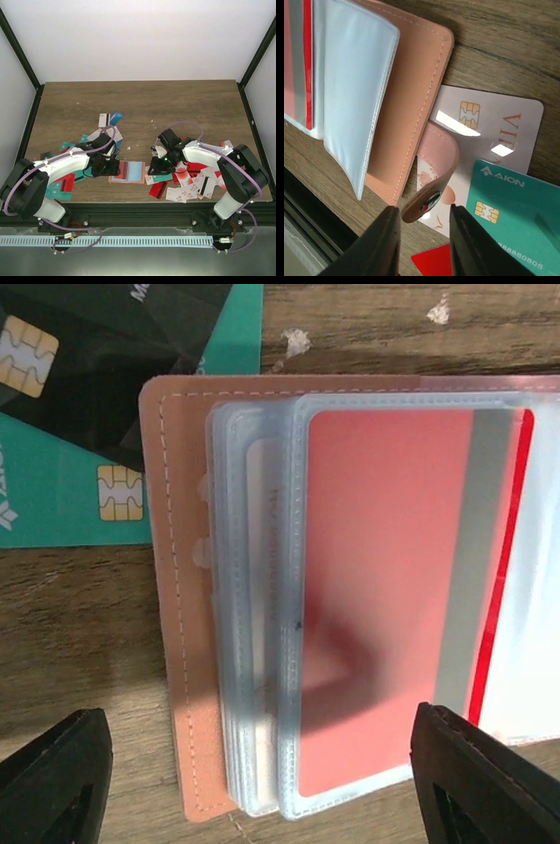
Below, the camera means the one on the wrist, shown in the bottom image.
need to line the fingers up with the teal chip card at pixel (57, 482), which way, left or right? left
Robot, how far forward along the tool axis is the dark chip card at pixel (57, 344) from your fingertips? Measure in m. approximately 0.016 meters
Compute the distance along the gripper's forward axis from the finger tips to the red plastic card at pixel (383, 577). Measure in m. approximately 0.013 meters
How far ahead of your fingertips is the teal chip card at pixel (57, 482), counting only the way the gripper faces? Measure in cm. approximately 1.4 centimeters
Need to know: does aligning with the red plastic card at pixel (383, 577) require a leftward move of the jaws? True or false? false
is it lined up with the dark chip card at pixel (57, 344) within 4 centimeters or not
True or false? false
